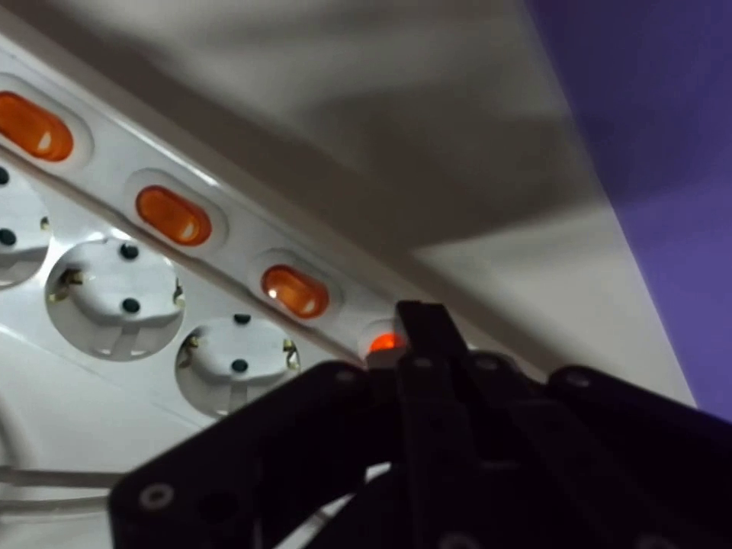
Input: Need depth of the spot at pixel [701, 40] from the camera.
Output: Measured from the camera, the spot at pixel [701, 40] is 7.7 inches away.
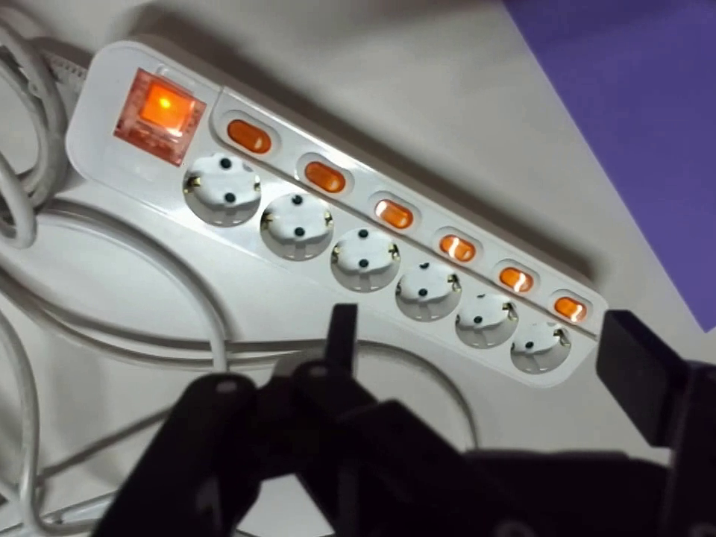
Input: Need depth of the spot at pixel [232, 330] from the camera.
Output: Measured from the camera, the spot at pixel [232, 330] is 14.4 inches away.
